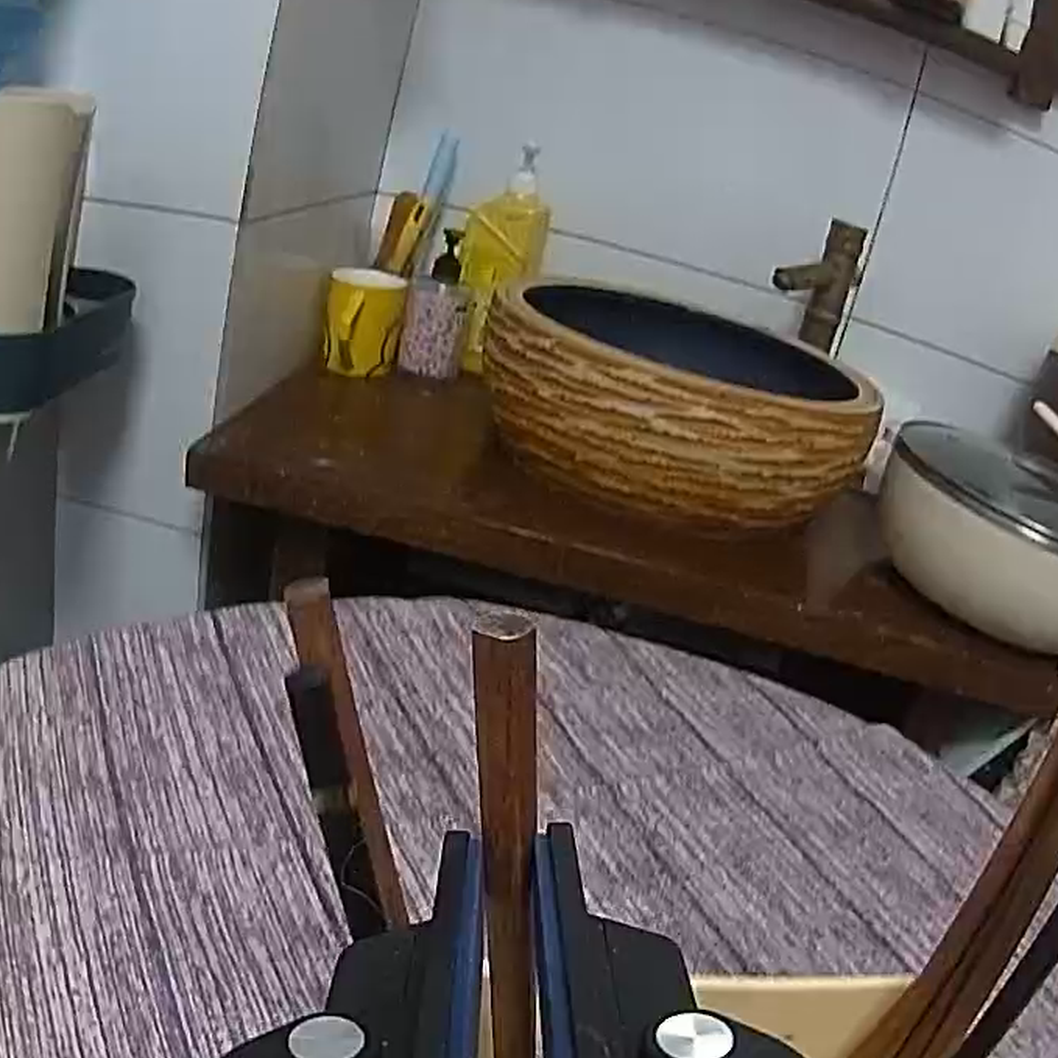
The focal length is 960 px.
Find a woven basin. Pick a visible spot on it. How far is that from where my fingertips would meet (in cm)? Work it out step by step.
Where the fingertips would meet: pixel (505, 859), depth ≈ 13.1 cm
Woven basin: pixel (672, 410), depth ≈ 72.7 cm
Ahead = object depth − fingertip depth = 72.7 − 13.1 = 59.6 cm
Right of the fingertips ≈ 12.9 cm
Down from the fingertips ≈ -19.0 cm
Straight-line distance = √(ahead² + right² + down²) = √(59.6² + 12.9² + (-19.0)²) = 63.9 cm
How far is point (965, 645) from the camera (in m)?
0.76
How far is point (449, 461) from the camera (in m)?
0.85
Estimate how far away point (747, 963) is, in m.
0.41
